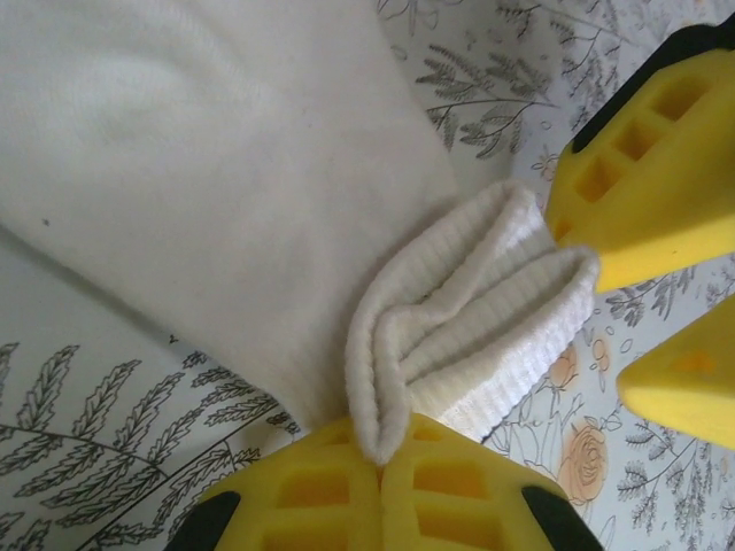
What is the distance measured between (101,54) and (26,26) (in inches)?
0.42

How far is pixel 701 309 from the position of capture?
240 millimetres

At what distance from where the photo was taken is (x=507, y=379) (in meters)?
0.096

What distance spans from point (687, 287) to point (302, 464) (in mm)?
240

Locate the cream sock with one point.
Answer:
(218, 161)

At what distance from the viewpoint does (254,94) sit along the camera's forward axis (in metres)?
0.097

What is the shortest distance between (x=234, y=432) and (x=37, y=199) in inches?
2.12

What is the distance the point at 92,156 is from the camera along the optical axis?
0.078m

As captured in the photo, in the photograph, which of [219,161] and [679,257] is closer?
[219,161]

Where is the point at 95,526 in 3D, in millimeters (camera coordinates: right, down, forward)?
(-46, 42, 73)

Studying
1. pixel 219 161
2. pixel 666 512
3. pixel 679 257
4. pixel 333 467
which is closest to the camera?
pixel 333 467

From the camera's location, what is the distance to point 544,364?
100 mm

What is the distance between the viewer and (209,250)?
0.087m

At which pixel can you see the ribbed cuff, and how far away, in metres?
(471, 299), 0.099 metres

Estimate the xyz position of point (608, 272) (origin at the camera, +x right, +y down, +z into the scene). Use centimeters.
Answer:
(6.1, -0.1, 11.4)

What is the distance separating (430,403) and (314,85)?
7.8 centimetres

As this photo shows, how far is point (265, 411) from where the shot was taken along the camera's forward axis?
92 mm

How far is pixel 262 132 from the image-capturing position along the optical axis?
0.097 m

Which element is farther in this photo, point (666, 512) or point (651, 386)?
point (666, 512)
